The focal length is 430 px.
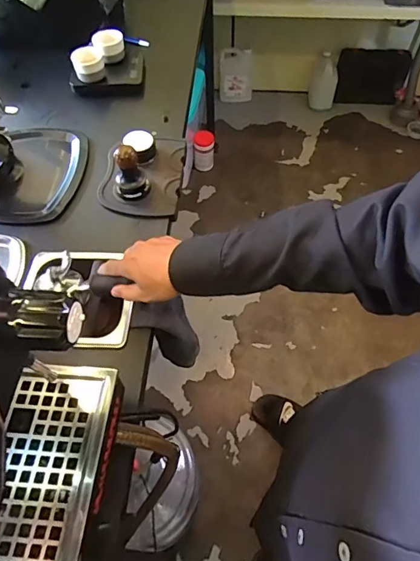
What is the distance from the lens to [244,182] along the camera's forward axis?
2157mm

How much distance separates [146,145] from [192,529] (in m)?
1.16

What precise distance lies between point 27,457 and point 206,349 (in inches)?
45.94

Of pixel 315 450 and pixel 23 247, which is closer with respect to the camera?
pixel 315 450

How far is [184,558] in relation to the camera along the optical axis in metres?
1.37

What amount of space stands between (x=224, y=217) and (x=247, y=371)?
73.4cm

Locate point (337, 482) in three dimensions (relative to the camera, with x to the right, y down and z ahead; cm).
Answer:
(10.6, 16.5, 38.0)

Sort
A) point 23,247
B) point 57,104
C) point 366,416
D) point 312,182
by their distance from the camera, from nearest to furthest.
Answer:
point 366,416, point 23,247, point 57,104, point 312,182

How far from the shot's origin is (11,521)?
0.47m

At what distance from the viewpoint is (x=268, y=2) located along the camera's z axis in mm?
1617

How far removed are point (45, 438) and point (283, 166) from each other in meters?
1.99

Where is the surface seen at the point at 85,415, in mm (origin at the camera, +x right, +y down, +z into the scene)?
(-141, 150, 515)

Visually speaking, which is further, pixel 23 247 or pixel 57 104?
pixel 57 104

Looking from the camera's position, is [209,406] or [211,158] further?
[211,158]

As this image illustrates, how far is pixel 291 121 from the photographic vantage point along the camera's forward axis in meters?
2.37

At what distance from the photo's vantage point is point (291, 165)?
2.23 meters

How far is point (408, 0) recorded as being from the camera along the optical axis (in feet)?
5.05

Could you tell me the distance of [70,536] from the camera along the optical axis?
461 millimetres

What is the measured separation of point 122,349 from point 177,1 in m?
1.30

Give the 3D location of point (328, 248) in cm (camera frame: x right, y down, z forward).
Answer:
(12.1, -3.4, 43.9)

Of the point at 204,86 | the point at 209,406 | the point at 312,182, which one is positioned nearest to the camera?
the point at 209,406

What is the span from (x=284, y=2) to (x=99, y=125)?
3.848 feet

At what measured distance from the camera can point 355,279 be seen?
44.2cm
